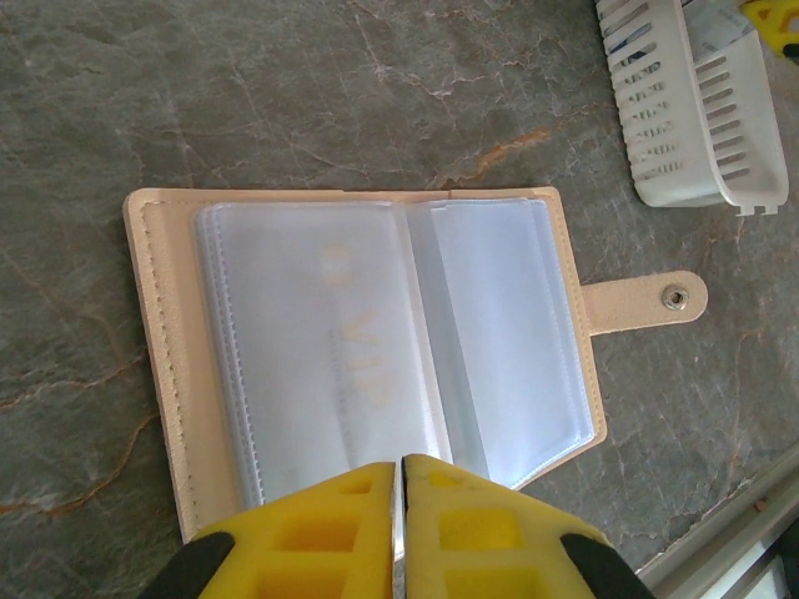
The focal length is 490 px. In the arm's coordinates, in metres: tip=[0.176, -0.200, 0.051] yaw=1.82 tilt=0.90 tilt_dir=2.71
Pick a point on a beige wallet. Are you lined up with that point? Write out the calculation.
Beige wallet: pixel (162, 217)
Where the gripper would land if it went straight down: (318, 466)
Offset right in the picture: about -0.040 m
Offset up in the picture: about 0.055 m
Picture right, in the arm's axes = (cos(yaw), sin(yaw)) = (cos(1.82), sin(1.82)) = (-0.247, 0.969)
Picture up, in the arm's axes = (-sin(yaw), cos(yaw)) = (-0.969, -0.247)
Move = offset right * picture right + offset up * picture up = -0.040 * (-0.247, 0.969) + 0.055 * (-0.969, -0.247) = (-0.043, -0.052) m
New position = tip + move = (0.176, -0.200) + (-0.043, -0.052) = (0.133, -0.252) m
Length of the move = sqrt((-0.043)^2 + (-0.052)^2) = 0.067 m
Lined up (within 0.02 m)? 0.067 >= 0.02, so no
